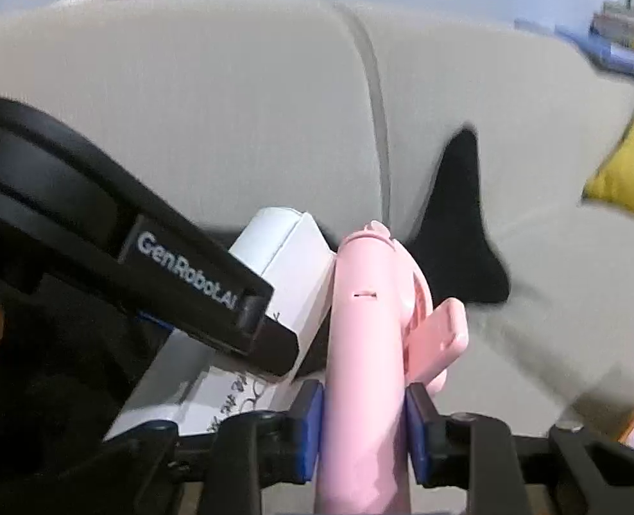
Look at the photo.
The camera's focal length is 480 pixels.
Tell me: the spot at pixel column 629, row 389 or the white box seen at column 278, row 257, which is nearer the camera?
the white box seen at column 278, row 257

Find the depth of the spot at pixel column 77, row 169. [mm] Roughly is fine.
81 mm

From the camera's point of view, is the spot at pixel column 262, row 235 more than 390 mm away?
no

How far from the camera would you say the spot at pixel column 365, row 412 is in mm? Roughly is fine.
118 mm

